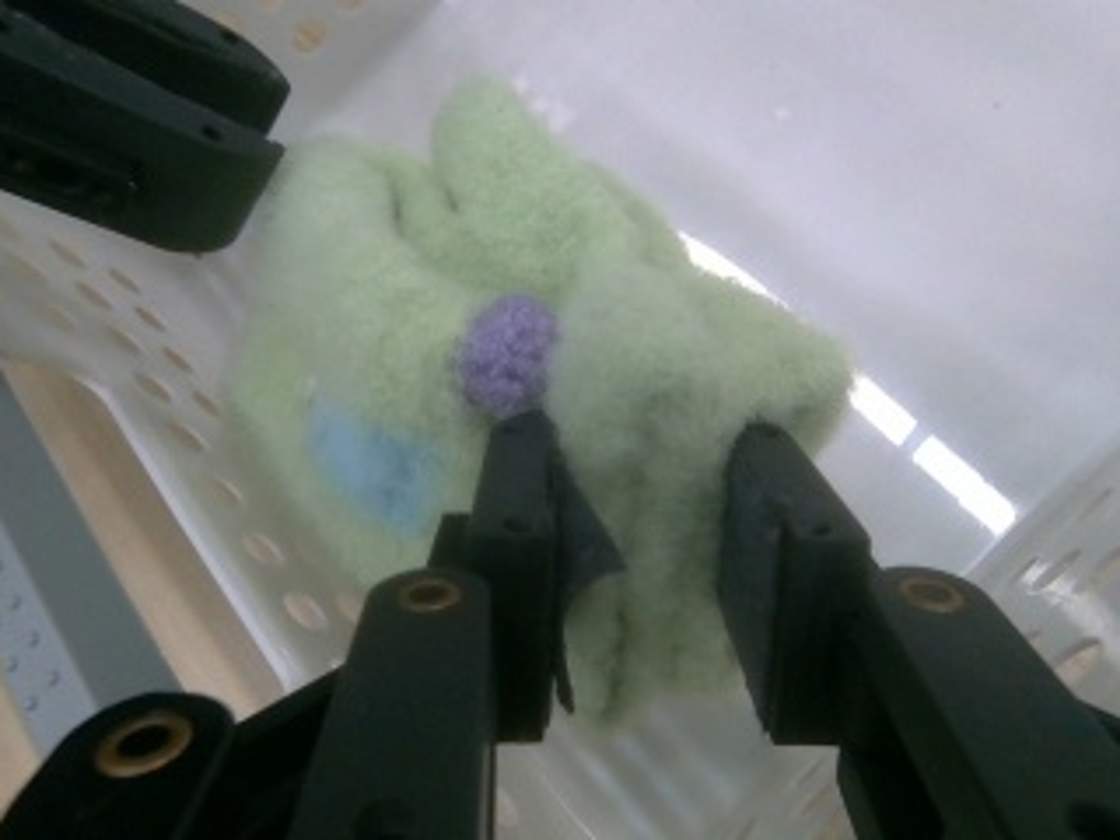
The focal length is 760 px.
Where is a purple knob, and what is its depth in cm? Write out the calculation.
Location: (509, 351)
Endpoints: (491, 413), (516, 296)
Apparent size = sqrt((516 - 491)^2 + (413 - 296)^2) = 120 px
Physical size: about 1.5 cm
Depth = focal length * physical size / apparent size = 760 * 1.5 / 120 = 9.5 cm
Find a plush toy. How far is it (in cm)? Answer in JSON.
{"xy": [383, 299], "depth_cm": 9.5}
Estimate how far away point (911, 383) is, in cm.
15.2
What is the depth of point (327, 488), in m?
0.102
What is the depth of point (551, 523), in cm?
7.4
